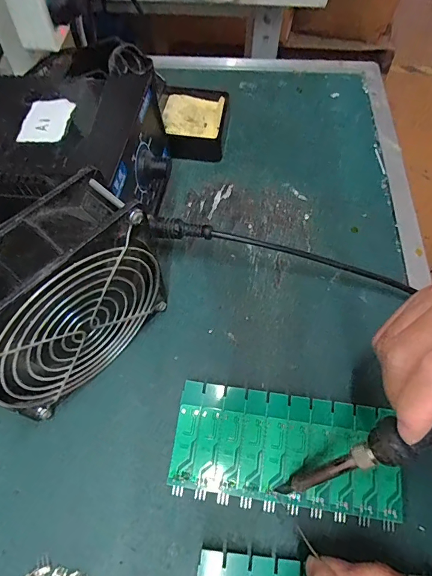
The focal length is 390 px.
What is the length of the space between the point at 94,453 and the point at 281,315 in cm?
16.0

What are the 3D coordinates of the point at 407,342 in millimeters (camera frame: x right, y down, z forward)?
(95, 27, 194)

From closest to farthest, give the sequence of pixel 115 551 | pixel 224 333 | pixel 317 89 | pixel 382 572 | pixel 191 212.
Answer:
1. pixel 382 572
2. pixel 115 551
3. pixel 224 333
4. pixel 191 212
5. pixel 317 89

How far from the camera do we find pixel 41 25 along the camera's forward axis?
0.368m

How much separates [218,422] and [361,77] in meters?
0.393

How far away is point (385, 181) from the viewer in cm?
35.9

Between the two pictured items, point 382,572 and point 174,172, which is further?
point 174,172

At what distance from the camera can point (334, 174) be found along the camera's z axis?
0.370 meters

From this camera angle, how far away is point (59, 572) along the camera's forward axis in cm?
22.1

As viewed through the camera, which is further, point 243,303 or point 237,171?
point 237,171

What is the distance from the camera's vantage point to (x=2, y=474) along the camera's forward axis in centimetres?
24.7

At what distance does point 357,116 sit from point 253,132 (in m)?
0.114

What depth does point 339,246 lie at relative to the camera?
32.8 centimetres

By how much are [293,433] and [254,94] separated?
34.4 cm

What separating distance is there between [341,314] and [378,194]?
12.9 centimetres

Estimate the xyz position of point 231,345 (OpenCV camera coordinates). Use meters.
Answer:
(0.012, 0.042, 0.288)

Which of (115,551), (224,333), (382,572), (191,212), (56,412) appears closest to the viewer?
(382,572)

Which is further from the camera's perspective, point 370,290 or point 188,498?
point 370,290

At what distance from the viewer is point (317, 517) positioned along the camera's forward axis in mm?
235

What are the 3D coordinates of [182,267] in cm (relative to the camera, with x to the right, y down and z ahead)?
(-2.7, -1.6, 31.4)

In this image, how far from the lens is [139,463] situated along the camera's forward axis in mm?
248

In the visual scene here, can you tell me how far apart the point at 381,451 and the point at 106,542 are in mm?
164

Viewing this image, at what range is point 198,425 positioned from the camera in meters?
0.251
